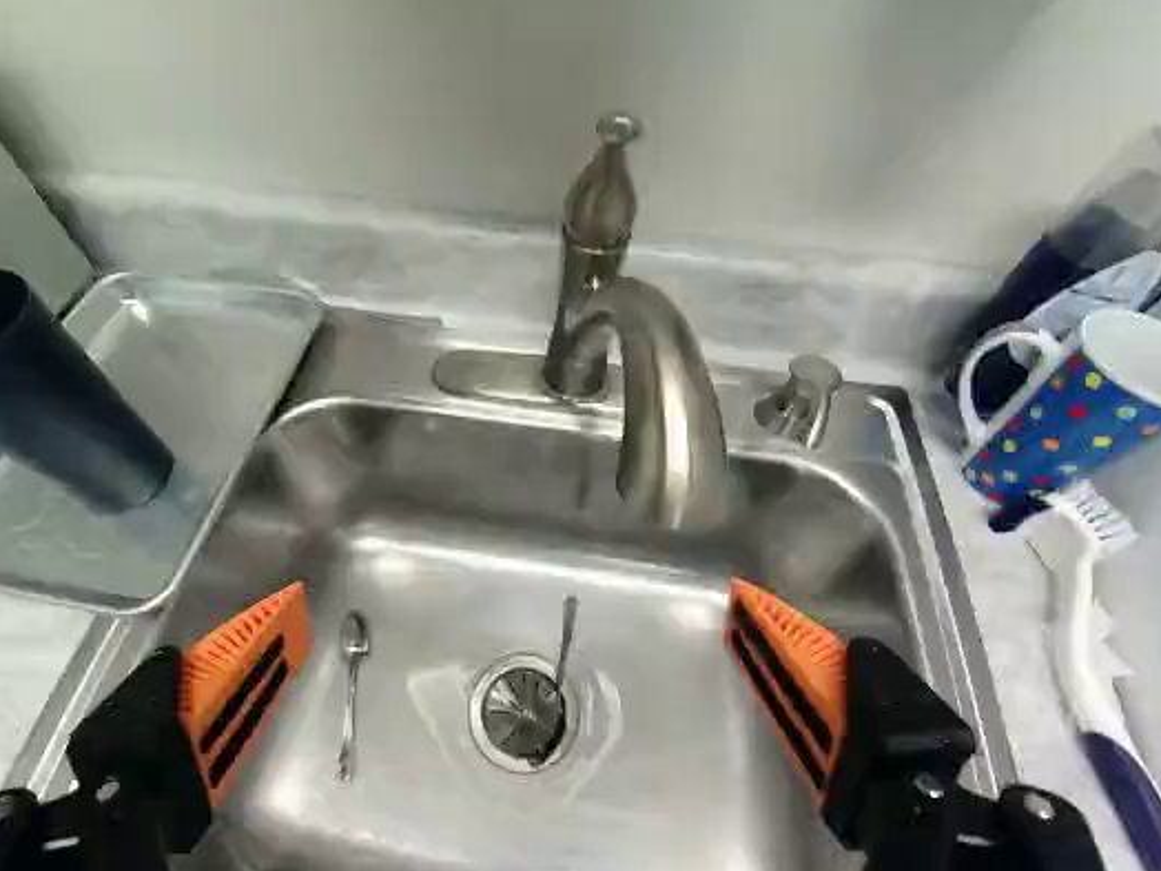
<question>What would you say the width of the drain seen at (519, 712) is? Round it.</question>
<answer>about 10 cm</answer>
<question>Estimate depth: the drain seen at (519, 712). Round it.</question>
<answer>about 54 cm</answer>
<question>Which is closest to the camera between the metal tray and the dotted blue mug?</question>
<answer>the dotted blue mug</answer>
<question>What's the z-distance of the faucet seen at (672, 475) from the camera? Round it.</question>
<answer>about 23 cm</answer>
